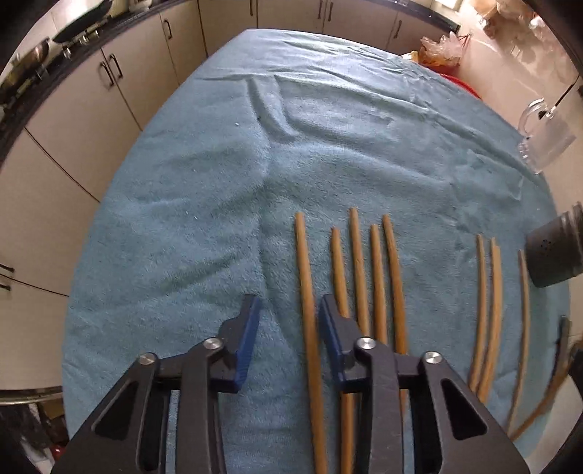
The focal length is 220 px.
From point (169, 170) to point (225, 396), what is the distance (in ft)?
0.540

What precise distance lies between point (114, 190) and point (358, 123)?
227 millimetres

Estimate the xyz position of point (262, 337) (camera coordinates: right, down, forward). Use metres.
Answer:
(-0.015, 0.054, 0.120)

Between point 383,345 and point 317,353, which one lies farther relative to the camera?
point 317,353

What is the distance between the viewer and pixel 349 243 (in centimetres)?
14.2

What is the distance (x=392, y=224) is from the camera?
150 mm

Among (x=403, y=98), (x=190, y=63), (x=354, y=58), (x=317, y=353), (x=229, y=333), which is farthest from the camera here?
(x=190, y=63)

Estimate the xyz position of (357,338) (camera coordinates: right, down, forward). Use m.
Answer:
(0.027, 0.038, 0.081)

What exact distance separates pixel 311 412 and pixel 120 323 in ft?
0.441

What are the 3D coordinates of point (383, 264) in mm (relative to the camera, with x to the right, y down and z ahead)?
(62, 14, 139)

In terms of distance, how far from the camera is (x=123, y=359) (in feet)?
0.338

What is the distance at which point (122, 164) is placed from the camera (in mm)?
152

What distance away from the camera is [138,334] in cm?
11.1

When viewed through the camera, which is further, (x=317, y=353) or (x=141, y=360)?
(x=317, y=353)

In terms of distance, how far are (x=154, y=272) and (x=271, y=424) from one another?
12.0 cm

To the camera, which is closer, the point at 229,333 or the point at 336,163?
the point at 229,333

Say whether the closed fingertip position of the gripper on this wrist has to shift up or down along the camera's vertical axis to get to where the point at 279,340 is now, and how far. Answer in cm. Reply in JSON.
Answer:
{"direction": "down", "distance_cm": 2.1}

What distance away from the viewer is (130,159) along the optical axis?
0.154 meters

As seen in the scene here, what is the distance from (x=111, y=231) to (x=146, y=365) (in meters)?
0.120

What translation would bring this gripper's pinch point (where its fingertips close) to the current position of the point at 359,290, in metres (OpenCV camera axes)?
(0.042, -0.006, -0.001)

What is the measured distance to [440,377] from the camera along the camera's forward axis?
5.1 cm

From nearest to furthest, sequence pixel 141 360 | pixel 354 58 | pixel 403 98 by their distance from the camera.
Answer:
pixel 141 360, pixel 403 98, pixel 354 58

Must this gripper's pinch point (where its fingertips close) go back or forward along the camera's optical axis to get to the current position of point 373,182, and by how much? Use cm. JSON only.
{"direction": "forward", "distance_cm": 2.9}

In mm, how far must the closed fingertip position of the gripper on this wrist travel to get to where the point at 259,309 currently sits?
19

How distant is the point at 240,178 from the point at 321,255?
78mm

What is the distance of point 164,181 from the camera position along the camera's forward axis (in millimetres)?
148

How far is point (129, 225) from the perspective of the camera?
13.4 cm
